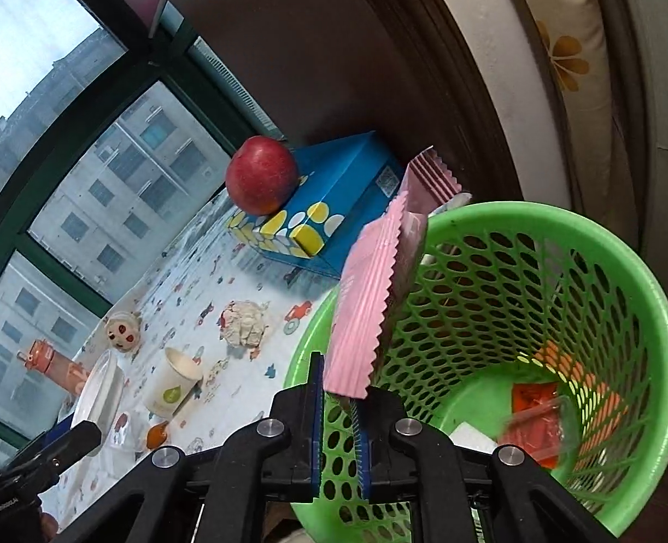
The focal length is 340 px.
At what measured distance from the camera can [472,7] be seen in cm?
30.1

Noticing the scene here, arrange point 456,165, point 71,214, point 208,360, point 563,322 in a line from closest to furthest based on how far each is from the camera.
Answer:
point 563,322
point 456,165
point 208,360
point 71,214

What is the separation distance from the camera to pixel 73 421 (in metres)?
0.204

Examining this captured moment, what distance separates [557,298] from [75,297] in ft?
3.390

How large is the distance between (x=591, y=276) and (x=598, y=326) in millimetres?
48

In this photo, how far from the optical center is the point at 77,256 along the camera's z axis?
0.728 meters

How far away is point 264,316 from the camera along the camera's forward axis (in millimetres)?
429

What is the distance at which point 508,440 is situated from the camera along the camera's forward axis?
1.017ft

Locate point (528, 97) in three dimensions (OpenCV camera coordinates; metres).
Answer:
(0.314, -0.282, 0.425)

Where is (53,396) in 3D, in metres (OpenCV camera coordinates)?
(-0.885, 0.387, 0.731)

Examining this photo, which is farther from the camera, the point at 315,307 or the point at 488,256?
the point at 315,307

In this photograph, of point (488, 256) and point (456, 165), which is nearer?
point (488, 256)

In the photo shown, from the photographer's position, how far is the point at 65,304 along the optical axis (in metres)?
0.727

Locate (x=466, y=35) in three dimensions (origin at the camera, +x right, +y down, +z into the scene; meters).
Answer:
(0.158, -0.281, 0.306)

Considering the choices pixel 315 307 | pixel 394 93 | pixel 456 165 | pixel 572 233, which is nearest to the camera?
pixel 572 233

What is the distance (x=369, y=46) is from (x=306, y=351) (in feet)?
0.908

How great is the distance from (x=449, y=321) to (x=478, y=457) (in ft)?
0.893

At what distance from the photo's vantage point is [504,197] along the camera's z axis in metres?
0.367

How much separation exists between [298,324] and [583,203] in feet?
2.246

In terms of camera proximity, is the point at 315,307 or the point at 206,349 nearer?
the point at 315,307

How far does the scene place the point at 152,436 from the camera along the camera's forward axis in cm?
38.4

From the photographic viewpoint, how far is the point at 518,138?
0.421 m

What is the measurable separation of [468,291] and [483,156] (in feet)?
0.493
